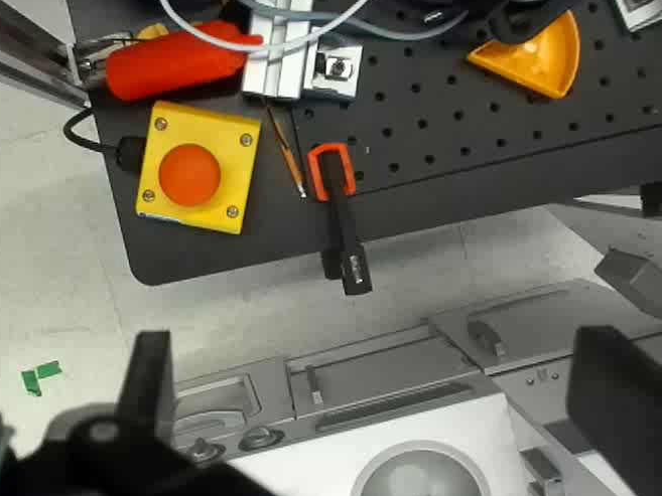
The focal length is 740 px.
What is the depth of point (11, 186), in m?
1.312
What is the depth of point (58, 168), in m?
1.305
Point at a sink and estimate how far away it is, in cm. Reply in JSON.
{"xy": [429, 481], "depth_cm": 86.9}
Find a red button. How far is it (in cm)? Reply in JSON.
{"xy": [189, 176], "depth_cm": 46.4}
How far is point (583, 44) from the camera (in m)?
0.526
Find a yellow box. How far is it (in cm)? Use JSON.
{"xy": [233, 166], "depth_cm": 49.0}
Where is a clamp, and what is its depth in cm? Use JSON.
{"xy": [343, 209], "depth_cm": 51.7}
